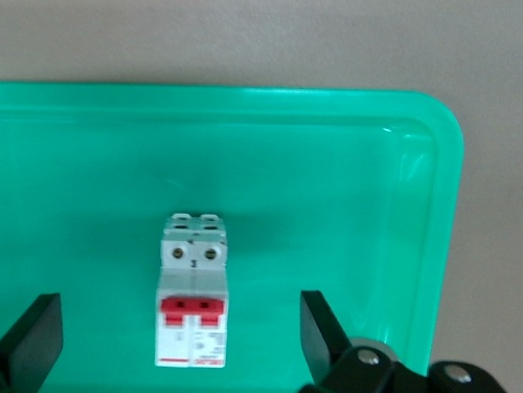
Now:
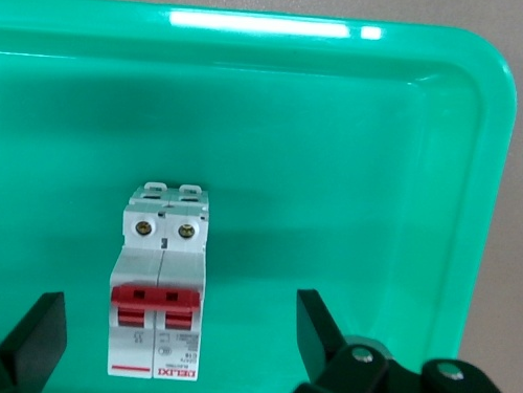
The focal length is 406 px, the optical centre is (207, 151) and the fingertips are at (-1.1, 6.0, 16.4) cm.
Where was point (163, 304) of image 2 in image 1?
[197, 311]
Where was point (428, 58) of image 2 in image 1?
[393, 115]
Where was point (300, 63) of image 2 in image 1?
[293, 118]
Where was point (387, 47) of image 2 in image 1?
[360, 108]
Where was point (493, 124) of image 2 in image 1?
[446, 161]
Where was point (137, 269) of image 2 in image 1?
[176, 285]
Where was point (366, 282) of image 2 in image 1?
[358, 284]
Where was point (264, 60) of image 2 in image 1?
[264, 118]
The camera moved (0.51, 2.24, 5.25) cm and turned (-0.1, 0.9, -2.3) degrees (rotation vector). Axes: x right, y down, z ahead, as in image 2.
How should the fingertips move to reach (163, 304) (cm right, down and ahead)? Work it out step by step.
Match in image 1: (197, 311)
Lens distortion: small
Without the rotation = (197, 311) rotated by (0.1, -0.9, 2.3) degrees = (184, 310)
Disparity in x = 184 − 163 = 21 px
Pixels from centre = 184 − 207 = -23 px
Depth = (focal length × move right − pixels from centre × move ahead) / disparity = (406 × 0.51 − (-23) × 5.25) / 21 = (207.06 − (-120.75)) / 21 = 327.81 / 21 = 15.6 cm
Right of the camera = (x − centre x) × depth / focal length = (163 − 207) × 15.6 / 406 = -1.7 cm
Down from the camera = (y − centre y) × depth / focal length = (304 − 151) × 15.6 / 406 = 5.9 cm
From the fingertips = (right, down, depth) − fingertips = (-1.7, 5.9, 15.6) − (-1.1, 6.0, 16.4) = (-0.6, -0.1, -0.8) cm
If I closed now, would that point be between the fingertips? yes
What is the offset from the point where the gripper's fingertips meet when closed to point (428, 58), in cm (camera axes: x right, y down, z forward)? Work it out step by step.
Match in image 1: (393, 115)
Lens distortion: small
Without the rotation = (393, 115) rotated by (0.1, -0.9, 2.3) degrees = (387, 122)
Disparity in y = 122 − 58 = 64 px
Pixels from centre = 122 − 151 = -29 px
Depth = (focal length × move down − pixels from centre × move ahead) / disparity = (406 × 2.24 − (-29) × 5.25) / 64 = (909.44 − (-152.25)) / 64 = 1061.69 / 64 = 16.6 cm
Right of the camera = (x − centre x) × depth / focal length = (428 − 207) × 16.6 / 406 = 9.0 cm
Down from the camera = (y − centre y) × depth / focal length = (58 − 151) × 16.6 / 406 = -3.8 cm
From the fingertips = (right, down, depth) − fingertips = (9.0, -3.8, 16.6) − (-1.1, 6.0, 16.4) = (10.1, -9.8, 0.2) cm
If I closed now, would that point be between the fingertips? no
